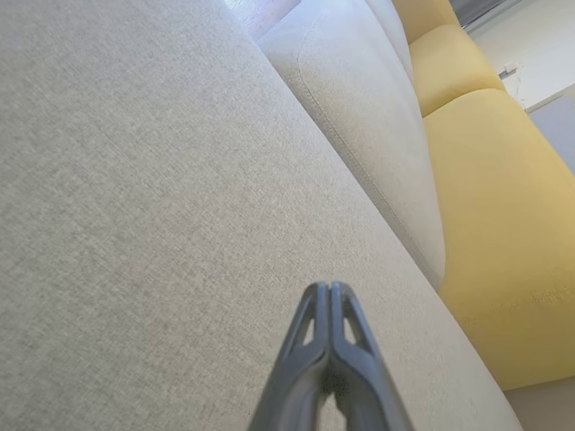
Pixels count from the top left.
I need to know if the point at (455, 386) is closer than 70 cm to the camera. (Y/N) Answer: Y.
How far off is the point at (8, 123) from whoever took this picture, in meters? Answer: Measured from the camera, the point at (8, 123) is 0.168 m away.
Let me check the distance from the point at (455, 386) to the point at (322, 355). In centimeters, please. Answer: The segment joining the point at (455, 386) and the point at (322, 355) has a length of 40.4 cm.
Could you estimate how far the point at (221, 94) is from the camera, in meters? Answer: The distance between the lens and the point at (221, 94) is 0.302 m.
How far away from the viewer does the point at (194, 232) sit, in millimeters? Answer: The distance between the lens and the point at (194, 232) is 214 mm.
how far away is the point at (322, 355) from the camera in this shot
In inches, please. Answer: From the viewpoint of this photo, the point at (322, 355) is 2.9 in away.
